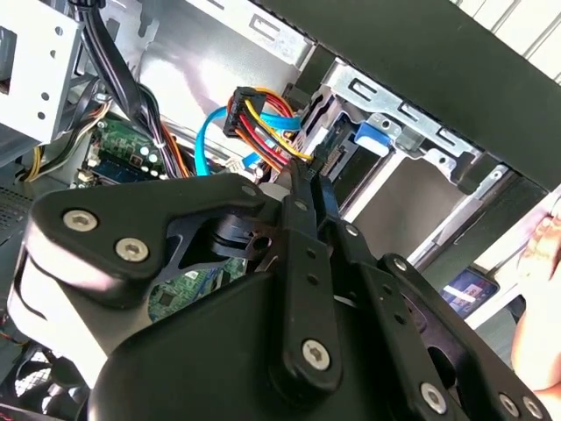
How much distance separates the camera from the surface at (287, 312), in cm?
7.0 centimetres
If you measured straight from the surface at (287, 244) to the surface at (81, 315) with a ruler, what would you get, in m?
0.050 metres
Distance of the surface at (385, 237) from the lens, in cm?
26.4 centimetres
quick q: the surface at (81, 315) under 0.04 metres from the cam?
No
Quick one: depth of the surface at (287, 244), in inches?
3.7 inches
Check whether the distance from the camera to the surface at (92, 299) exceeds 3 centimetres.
Yes
